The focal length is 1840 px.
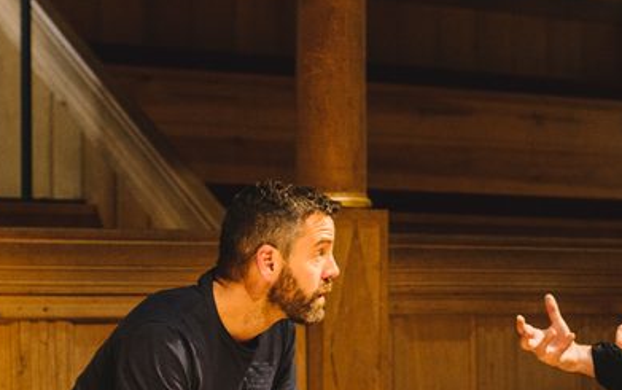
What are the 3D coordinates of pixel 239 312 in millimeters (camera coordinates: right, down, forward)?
(-149, 245, 3834)

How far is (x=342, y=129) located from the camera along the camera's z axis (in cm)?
494

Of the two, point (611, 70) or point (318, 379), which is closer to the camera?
point (318, 379)

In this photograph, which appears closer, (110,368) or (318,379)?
(110,368)

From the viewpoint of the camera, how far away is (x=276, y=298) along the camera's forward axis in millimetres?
3814

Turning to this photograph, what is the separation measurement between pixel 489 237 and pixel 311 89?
70 cm

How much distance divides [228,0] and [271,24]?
218 mm

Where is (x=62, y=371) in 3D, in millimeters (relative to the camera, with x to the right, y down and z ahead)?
(-619, 442, 4622)

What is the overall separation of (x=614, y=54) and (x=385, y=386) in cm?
422

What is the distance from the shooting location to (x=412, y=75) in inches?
288

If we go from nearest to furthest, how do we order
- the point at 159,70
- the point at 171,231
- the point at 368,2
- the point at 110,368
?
1. the point at 110,368
2. the point at 171,231
3. the point at 159,70
4. the point at 368,2

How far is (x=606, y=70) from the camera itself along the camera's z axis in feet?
28.6

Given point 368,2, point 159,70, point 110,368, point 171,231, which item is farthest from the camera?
point 368,2

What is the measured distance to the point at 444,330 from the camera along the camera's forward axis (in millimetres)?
5119

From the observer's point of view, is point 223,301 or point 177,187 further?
point 177,187

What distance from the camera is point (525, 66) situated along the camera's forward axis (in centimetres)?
855

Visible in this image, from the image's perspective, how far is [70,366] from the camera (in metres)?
4.63

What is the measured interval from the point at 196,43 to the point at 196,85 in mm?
1011

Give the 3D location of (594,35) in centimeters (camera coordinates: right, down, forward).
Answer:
(135, -76, 872)

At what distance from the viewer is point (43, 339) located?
461 centimetres

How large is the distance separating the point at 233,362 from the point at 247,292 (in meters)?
0.15

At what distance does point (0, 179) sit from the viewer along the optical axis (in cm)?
656

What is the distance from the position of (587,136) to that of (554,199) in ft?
3.16
